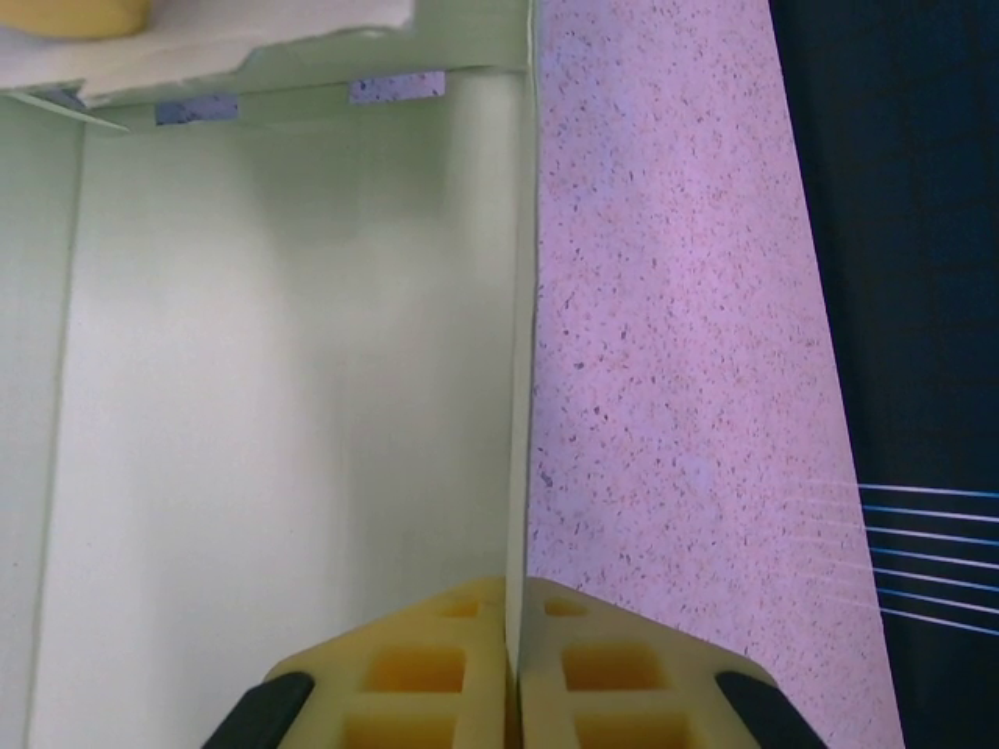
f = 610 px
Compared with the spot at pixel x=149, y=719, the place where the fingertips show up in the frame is higher.
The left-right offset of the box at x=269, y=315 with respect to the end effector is 5.8cm left.
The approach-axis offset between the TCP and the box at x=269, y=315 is 7.2cm.
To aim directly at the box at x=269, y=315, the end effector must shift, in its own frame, up.
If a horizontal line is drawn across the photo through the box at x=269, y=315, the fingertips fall below it.
